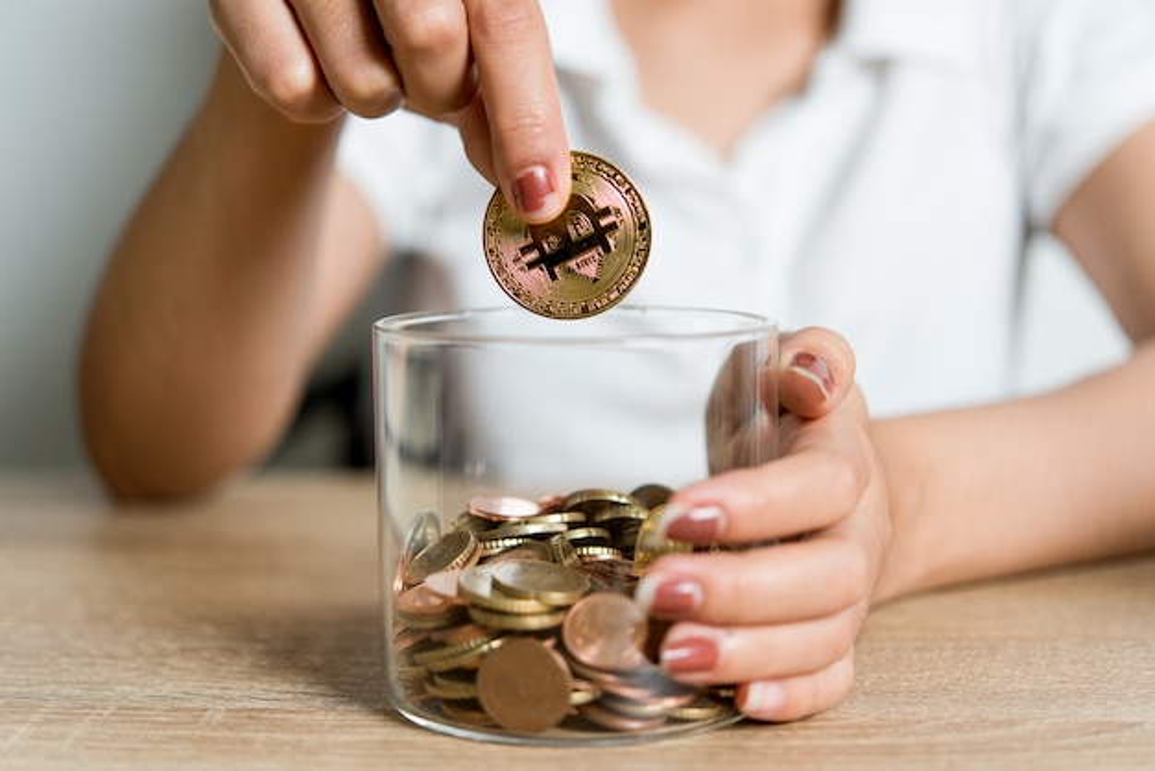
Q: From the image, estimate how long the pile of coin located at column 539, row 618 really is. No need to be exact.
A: 3 inches.
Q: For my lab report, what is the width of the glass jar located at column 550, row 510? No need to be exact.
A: 4 inches.
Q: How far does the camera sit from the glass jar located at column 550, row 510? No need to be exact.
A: 19 inches.
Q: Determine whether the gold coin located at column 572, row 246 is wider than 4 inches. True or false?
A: False.
